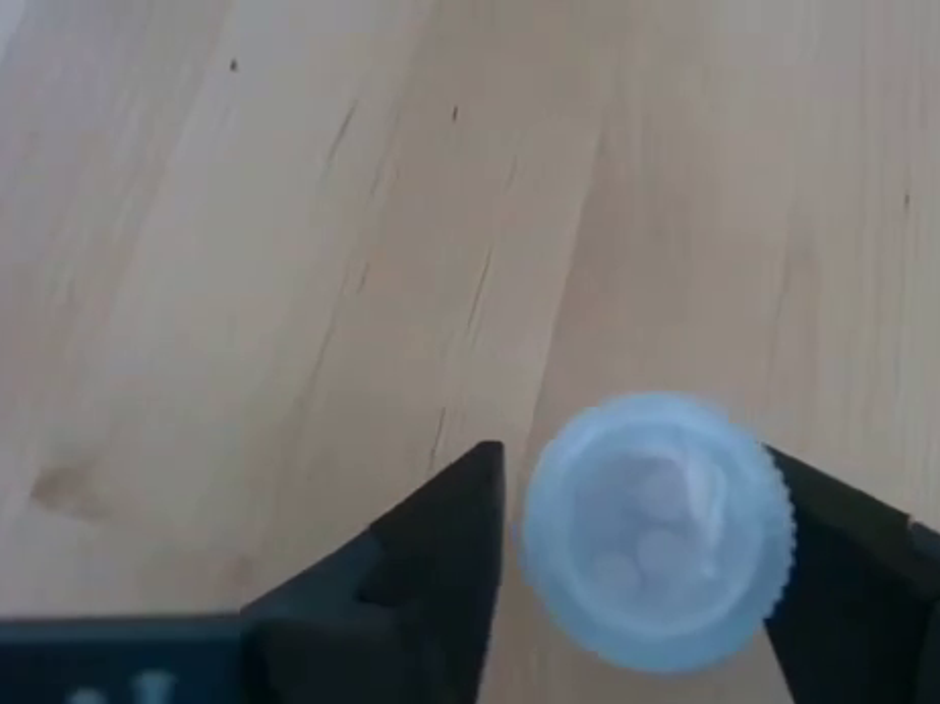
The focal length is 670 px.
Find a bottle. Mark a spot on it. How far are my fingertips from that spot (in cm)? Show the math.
Where the fingertips would meet: pixel (627, 477), depth ~ 10.9 cm
Bottle: pixel (658, 530), depth ~ 7.9 cm
Ahead = object depth - fingertip depth = 7.9 - 10.9 = -3.0 cm
Right of the fingertips ~ 0.1 cm
Down from the fingertips ~ 0.1 cm
Total distance = sqrt(ahead**2 + right**2 + down**2) = sqrt((-3.0)**2 + 0.1**2 + 0.1**2) = 3.0 cm
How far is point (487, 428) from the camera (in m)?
0.138
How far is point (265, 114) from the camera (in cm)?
15.4
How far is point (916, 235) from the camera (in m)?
0.151
